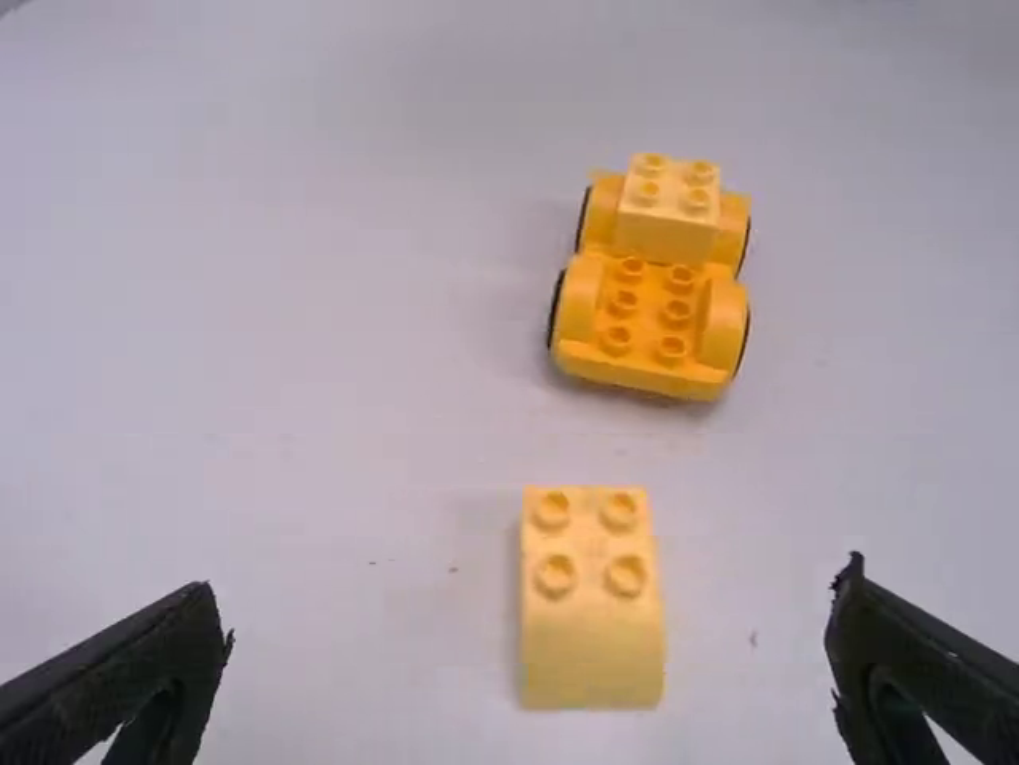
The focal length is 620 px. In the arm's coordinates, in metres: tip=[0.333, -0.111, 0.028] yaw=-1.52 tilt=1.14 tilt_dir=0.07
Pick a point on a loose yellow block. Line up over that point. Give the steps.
Loose yellow block: pixel (589, 598)
Going straight down, the gripper lands at: (540, 712)
Error right in the image ≈ 0.012 m
Error up in the image ≈ 0.020 m
Image right, in the arm's axes = (cos(yaw), sin(yaw)) = (cos(-1.52), sin(-1.52)) = (0.051, -0.999)
Image up, in the arm's axes = (-sin(yaw), cos(yaw)) = (0.999, 0.051)
Move = error right * image right + error up * image up = 0.012 * (0.051, -0.999) + 0.020 * (0.999, 0.051) = (0.021, -0.011) m
New position = tip + move = (0.333, -0.111) + (0.021, -0.011) = (0.354, -0.122) m
Length of the move = sqrt(0.021^2 + (-0.011)^2) = 0.024 m
Lined up before moving (within 0.02 m)? 0.024 >= 0.02, so no
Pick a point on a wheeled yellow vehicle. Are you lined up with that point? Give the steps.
Wheeled yellow vehicle: pixel (656, 286)
Going straight down, the gripper lands at: (540, 712)
Error right in the image ≈ 0.041 m
Error up in the image ≈ 0.122 m
Image right, in the arm's axes = (cos(yaw), sin(yaw)) = (cos(-1.52), sin(-1.52)) = (0.051, -0.999)
Image up, in the arm's axes = (-sin(yaw), cos(yaw)) = (0.999, 0.051)
Move = error right * image right + error up * image up = 0.041 * (0.051, -0.999) + 0.122 * (0.999, 0.051) = (0.124, -0.035) m
New position = tip + move = (0.333, -0.111) + (0.124, -0.035) = (0.457, -0.146) m
Length of the move = sqrt(0.124^2 + (-0.035)^2) = 0.129 m
Lined up (within 0.02 m)? 0.129 >= 0.02, so no
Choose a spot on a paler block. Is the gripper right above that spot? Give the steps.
Paler block: pixel (669, 215)
Going straight down, the gripper lands at: (540, 712)
Error right in the image ≈ 0.045 m
Error up in the image ≈ 0.137 m
Image right, in the arm's axes = (cos(yaw), sin(yaw)) = (cos(-1.52), sin(-1.52)) = (0.051, -0.999)
Image up, in the arm's axes = (-sin(yaw), cos(yaw)) = (0.999, 0.051)
Move = error right * image right + error up * image up = 0.045 * (0.051, -0.999) + 0.137 * (0.999, 0.051) = (0.139, -0.038) m
New position = tip + move = (0.333, -0.111) + (0.139, -0.038) = (0.472, -0.149) m
Length of the move = sqrt(0.139^2 + (-0.038)^2) = 0.144 m
Lined up (within 0.02 m)? 0.144 >= 0.02, so no
